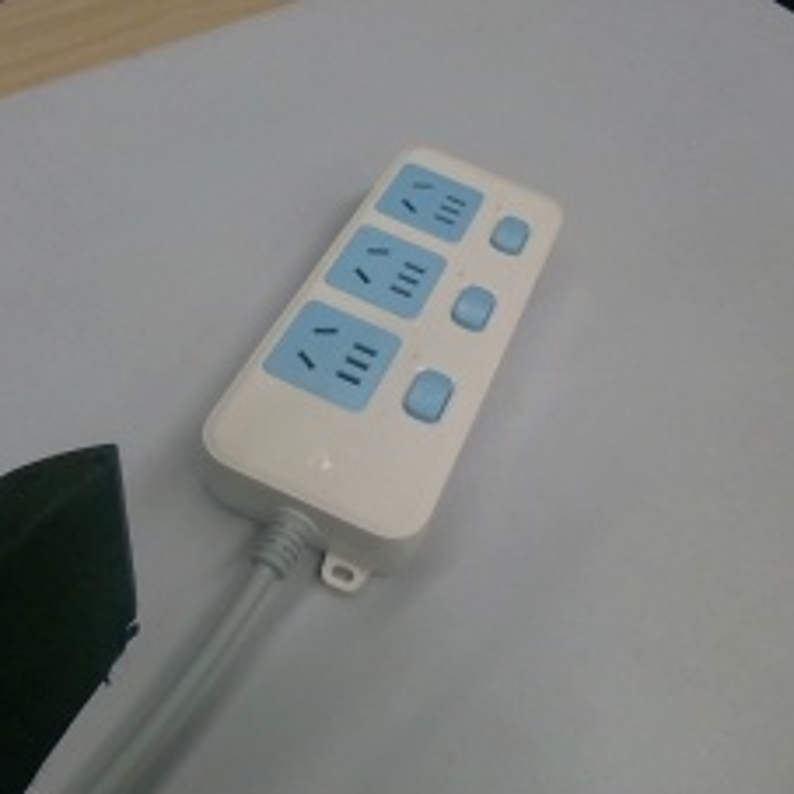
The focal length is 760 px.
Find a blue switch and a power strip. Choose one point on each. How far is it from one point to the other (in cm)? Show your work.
Blue switch: pixel (431, 386), depth ≈ 23.9 cm
Power strip: pixel (344, 410), depth ≈ 22.9 cm
Difference across the image ≈ 2.7 cm
Depth difference = 23.9 - 22.9 = 1.0 cm
Distance = √(difference across the image² + depth difference²) = √(2.7² + 1.0²) = 2.9 cm
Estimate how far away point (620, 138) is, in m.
0.384
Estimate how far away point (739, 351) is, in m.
0.317
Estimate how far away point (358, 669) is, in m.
0.217
